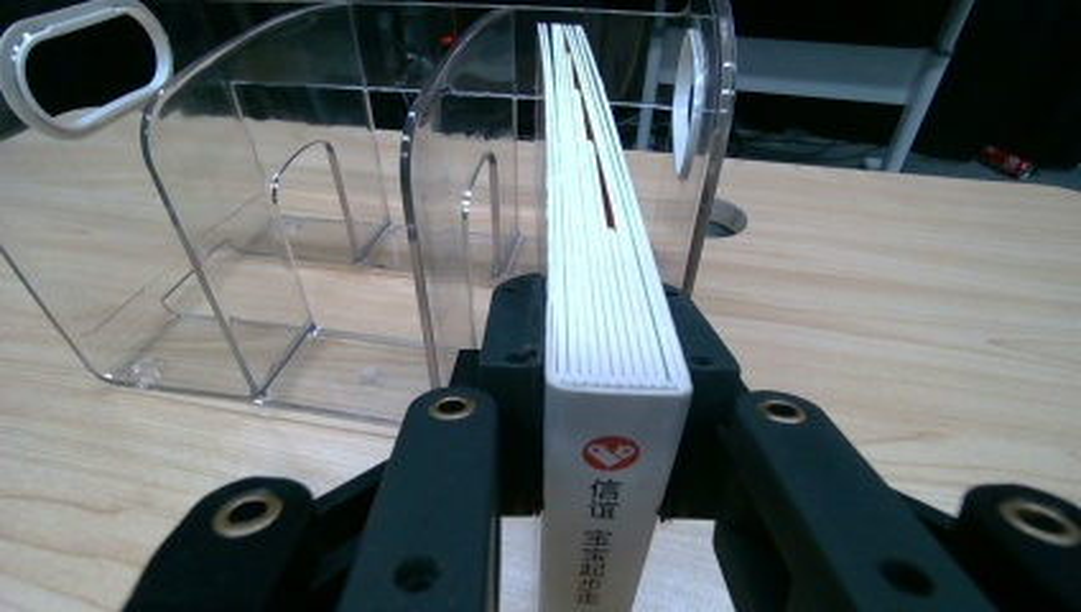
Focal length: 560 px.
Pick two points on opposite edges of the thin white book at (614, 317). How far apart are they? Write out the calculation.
True size ≈ 1.8 cm
Opposite edges: (546, 317), (671, 317)
Size in pixels = 671 - 546 = 125 px
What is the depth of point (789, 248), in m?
0.319
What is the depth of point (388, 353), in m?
0.255
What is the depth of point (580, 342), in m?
0.075
